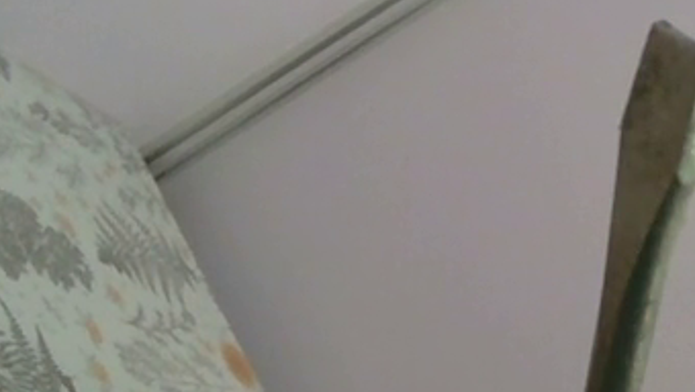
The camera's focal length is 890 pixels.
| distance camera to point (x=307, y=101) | 915 mm |
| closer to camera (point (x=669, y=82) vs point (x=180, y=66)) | point (x=669, y=82) |
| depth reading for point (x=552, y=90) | 831 mm |
